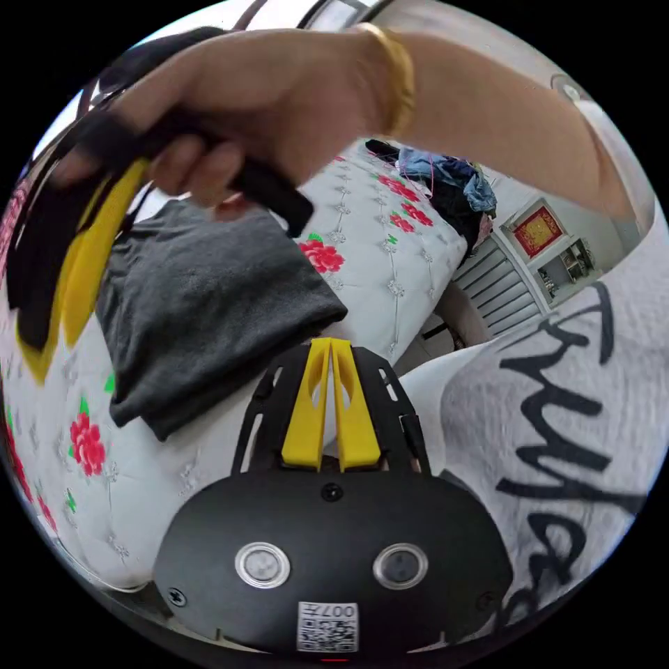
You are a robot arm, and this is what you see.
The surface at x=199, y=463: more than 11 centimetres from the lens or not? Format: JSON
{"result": true}
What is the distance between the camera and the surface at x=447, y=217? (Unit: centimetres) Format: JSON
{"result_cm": 72.1}
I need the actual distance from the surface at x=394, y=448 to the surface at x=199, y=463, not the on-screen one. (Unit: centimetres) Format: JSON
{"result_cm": 20.5}
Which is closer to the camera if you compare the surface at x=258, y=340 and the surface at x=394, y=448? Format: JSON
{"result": "surface at x=394, y=448"}
